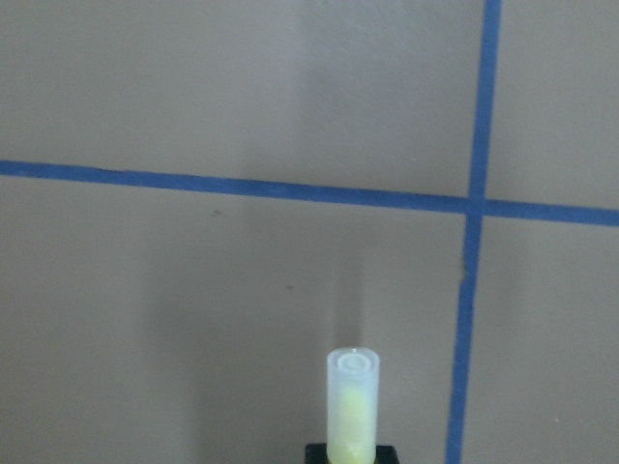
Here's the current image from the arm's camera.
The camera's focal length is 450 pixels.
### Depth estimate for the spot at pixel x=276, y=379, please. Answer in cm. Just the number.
28.4

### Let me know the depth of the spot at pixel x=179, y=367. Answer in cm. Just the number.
28.8

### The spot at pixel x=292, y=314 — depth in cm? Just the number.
28.2

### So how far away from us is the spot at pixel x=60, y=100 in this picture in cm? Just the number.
28.8

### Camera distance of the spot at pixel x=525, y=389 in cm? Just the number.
27.3

